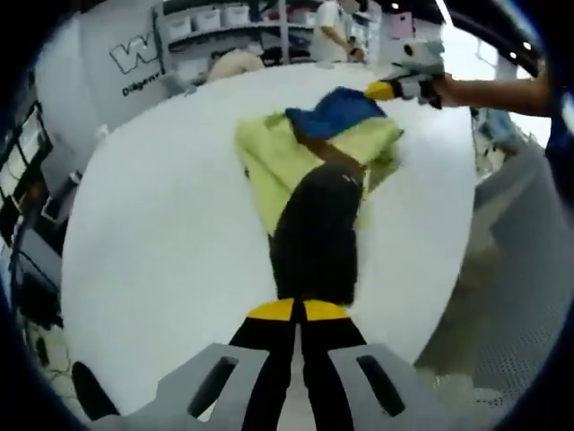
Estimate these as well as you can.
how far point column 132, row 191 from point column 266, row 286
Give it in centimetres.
Approximately 22.5 cm.
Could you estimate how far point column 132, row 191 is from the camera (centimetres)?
Approximately 19.1 cm.
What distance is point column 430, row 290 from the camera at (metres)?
Approximately 0.121 m.
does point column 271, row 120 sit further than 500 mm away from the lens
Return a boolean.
False
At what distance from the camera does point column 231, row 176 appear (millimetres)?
Approximately 191 mm.
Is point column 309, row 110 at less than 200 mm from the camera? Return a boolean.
False
